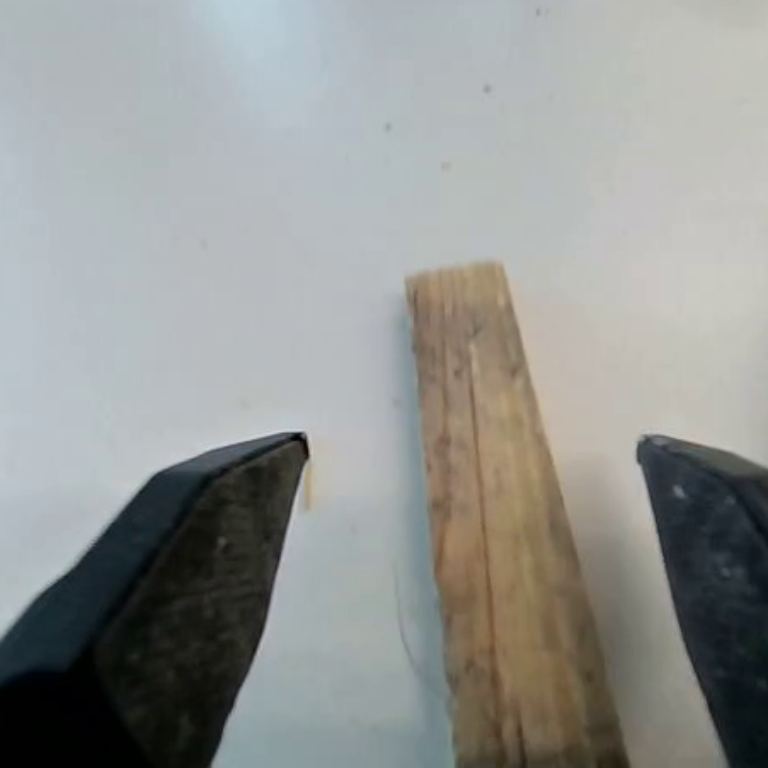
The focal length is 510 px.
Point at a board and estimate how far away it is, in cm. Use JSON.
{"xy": [530, 690], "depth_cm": 8.3}
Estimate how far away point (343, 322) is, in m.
0.14
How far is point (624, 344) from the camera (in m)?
0.13
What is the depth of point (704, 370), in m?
0.12
